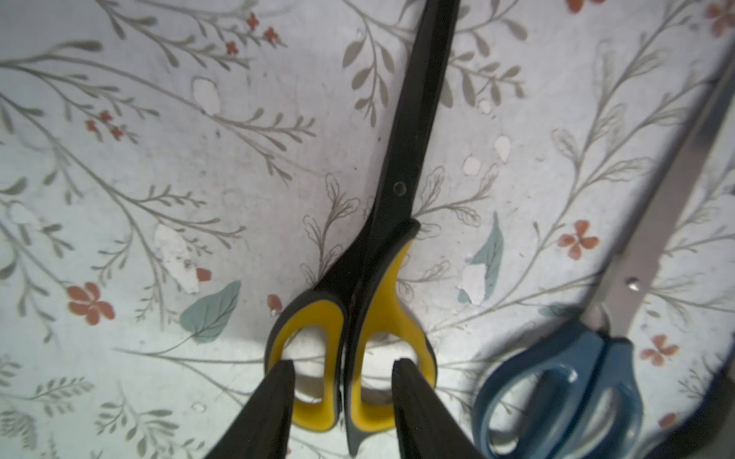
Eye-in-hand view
what depth is the point at <315, 220> at
Report lengths in inches. Roughly is fine. Answer in JSON.
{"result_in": 4}

Report the depth value at the point at <525, 54>. Report lengths in inches. Roughly is fine. Answer in JSON.
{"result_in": 3}

Tell me the distance from the viewpoint to the point at <335, 263>. Report lengths in inches. Roughly is fine. Answer in JSON.
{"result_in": 4}

Camera distance of the point at <356, 202> (inches)? Roughly is fine. Answer in JSON.
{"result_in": 3}

What distance is there between the point at <356, 202> and the point at <525, 54> (inches)? Roughly is fine. Answer in JSON.
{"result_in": 3}

Give me the range from the camera to the point at <638, 124>. Report lengths in inches. Roughly is fine. Answer in JSON.
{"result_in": 3}

